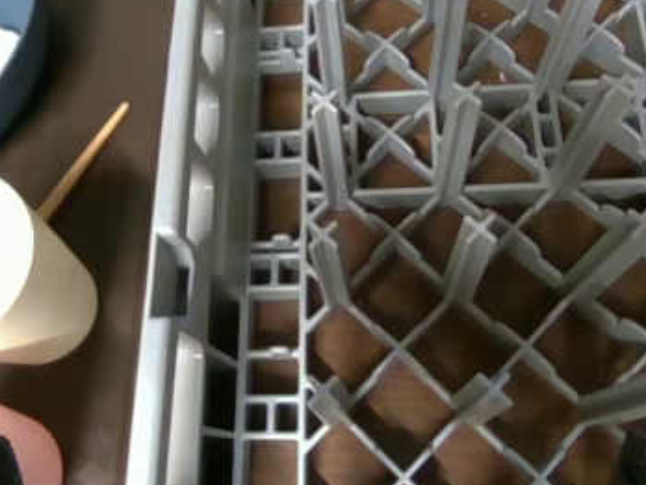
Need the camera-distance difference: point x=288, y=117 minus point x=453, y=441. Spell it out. sixty-two millimetres
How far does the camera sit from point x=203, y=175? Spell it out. two hundred forty-five millimetres
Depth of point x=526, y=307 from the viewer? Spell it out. two hundred seventy-nine millimetres
